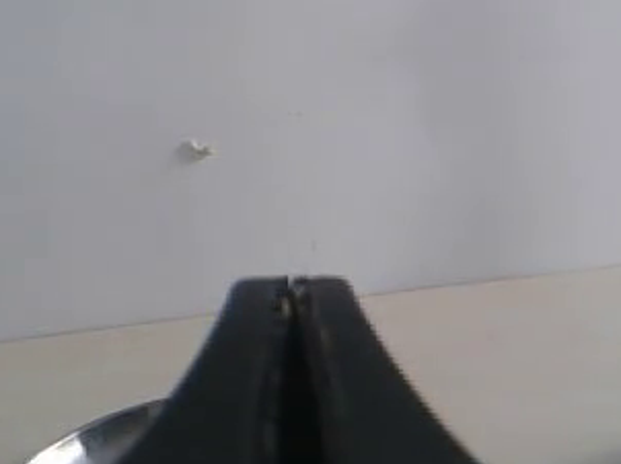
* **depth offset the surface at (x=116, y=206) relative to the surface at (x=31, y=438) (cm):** 9.7
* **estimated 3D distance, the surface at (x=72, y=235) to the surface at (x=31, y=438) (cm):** 14.7
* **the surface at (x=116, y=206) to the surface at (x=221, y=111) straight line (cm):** 9.6
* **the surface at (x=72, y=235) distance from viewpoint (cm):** 68.8
